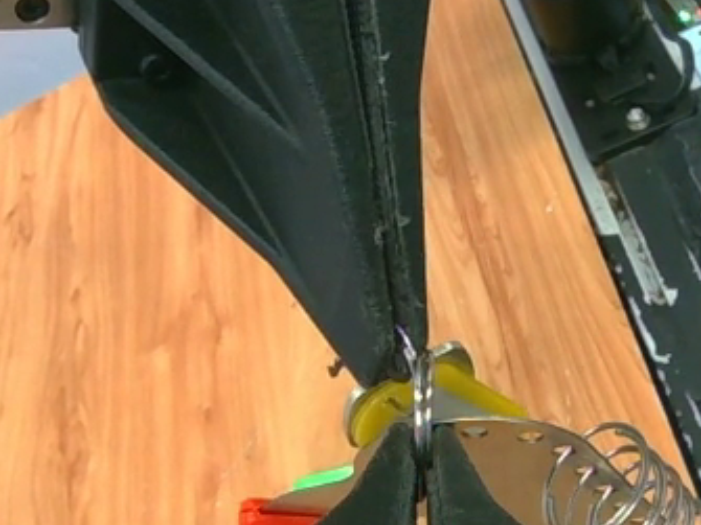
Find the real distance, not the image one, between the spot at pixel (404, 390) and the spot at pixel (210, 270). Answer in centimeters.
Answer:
50 centimeters
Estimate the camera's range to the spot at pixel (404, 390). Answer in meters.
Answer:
Approximately 0.15 meters.
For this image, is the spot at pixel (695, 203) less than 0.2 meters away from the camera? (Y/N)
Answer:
N
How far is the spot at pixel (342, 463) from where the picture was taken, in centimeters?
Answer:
Looks like 50 centimeters.
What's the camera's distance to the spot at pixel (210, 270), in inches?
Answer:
Somewhere near 25 inches.
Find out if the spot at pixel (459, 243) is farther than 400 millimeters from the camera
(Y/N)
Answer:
Y
